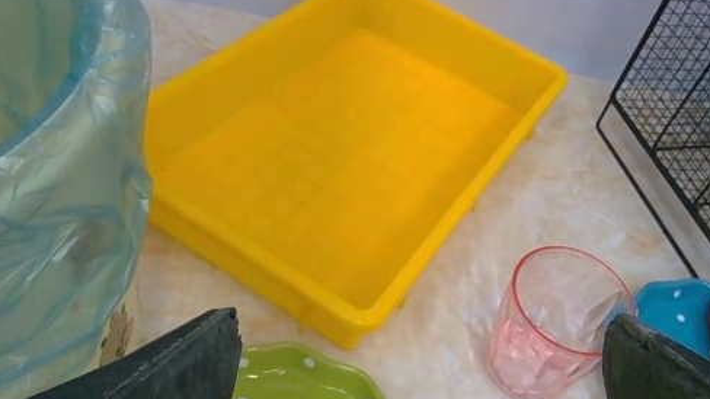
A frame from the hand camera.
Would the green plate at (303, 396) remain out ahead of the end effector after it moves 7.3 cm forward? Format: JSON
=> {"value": true}
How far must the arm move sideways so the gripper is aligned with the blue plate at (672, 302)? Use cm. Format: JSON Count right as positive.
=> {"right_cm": 21}
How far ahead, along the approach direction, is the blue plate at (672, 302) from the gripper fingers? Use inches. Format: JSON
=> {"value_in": 9}
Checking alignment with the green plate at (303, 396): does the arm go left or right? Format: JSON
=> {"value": "left"}
